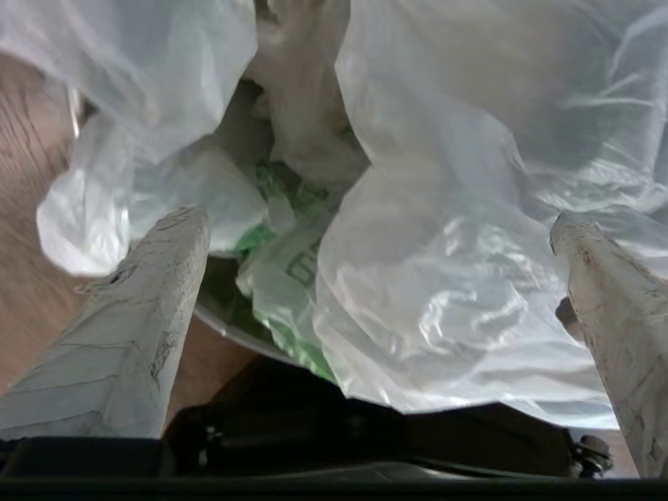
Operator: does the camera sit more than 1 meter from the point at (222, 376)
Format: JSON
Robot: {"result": false}
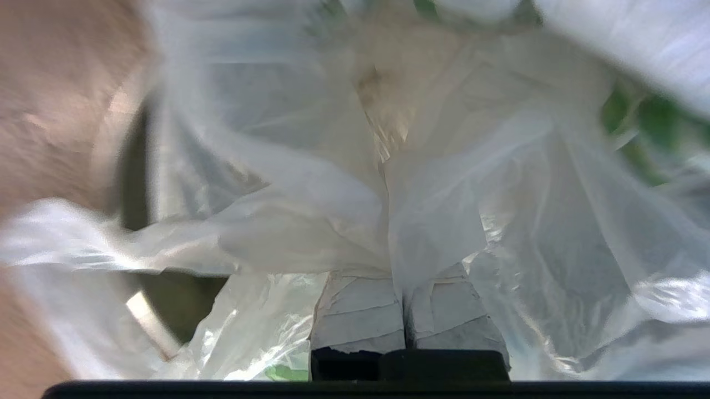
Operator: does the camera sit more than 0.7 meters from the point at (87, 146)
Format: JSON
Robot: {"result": false}
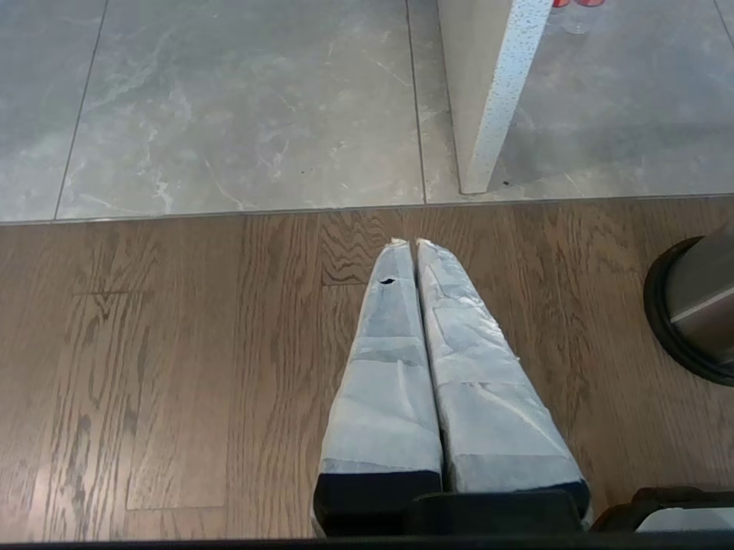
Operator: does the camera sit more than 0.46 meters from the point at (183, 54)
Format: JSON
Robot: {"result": true}
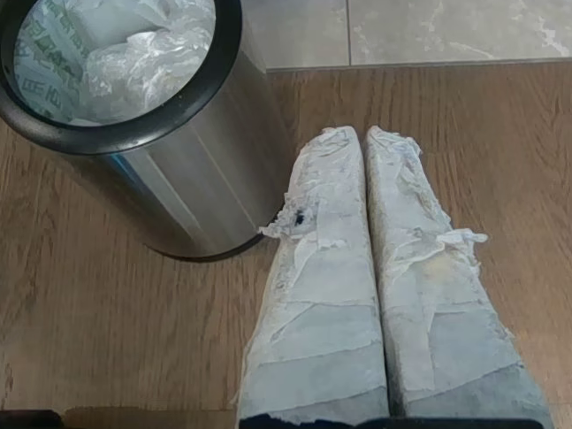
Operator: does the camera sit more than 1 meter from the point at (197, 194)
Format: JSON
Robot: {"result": false}
